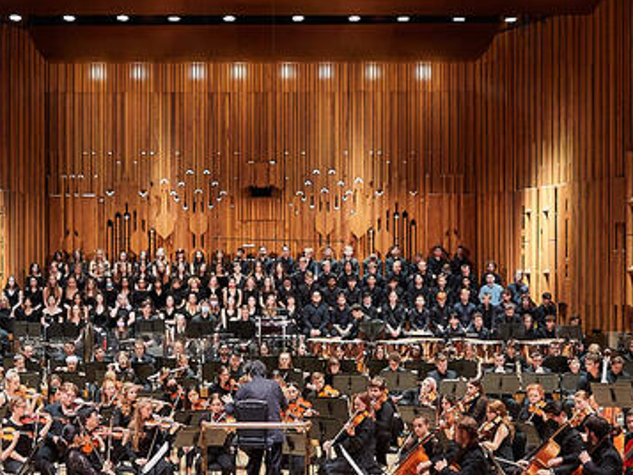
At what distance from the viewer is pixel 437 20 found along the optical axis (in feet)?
74.3

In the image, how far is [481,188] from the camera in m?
26.2

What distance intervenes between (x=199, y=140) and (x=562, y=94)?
8056 mm

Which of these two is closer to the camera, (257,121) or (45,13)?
(45,13)

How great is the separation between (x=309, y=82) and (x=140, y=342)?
12.0 m

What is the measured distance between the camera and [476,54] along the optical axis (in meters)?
24.5

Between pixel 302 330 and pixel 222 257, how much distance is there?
3572 millimetres

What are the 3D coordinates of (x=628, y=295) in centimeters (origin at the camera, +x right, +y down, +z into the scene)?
(470, 86, 1947)

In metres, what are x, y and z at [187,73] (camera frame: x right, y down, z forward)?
(-2.72, -3.44, 26.58)

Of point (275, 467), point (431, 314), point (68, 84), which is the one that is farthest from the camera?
point (68, 84)

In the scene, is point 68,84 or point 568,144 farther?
point 68,84

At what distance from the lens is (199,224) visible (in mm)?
25917

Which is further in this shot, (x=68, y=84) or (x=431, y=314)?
(x=68, y=84)

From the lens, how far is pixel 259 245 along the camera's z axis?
26.1 meters

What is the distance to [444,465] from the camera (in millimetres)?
8963

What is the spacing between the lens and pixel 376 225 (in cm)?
2616

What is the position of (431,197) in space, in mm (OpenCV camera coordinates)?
(2378, -829, 26456)

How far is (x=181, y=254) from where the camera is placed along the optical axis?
2211 centimetres

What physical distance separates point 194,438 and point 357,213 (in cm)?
1637

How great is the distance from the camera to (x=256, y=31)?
885 inches

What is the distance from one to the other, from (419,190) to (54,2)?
10.3 metres

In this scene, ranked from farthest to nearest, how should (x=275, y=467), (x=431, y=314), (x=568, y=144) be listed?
(x=568, y=144)
(x=431, y=314)
(x=275, y=467)

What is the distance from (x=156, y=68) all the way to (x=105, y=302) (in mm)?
8283
